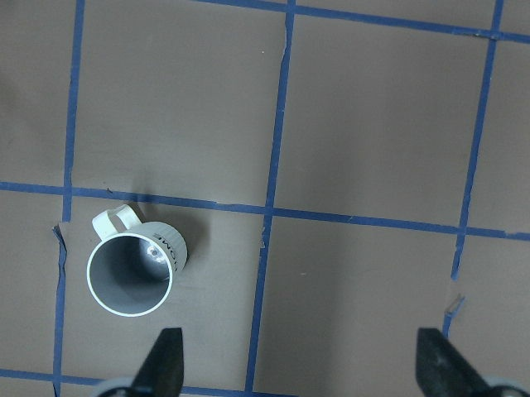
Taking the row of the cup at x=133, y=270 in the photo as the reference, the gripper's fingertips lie below it.
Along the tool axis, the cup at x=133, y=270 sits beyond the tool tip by 26.5 centimeters.
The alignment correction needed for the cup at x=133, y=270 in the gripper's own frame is 16.2 centimeters left and 4.9 centimeters down.
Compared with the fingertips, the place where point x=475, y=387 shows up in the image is lower.
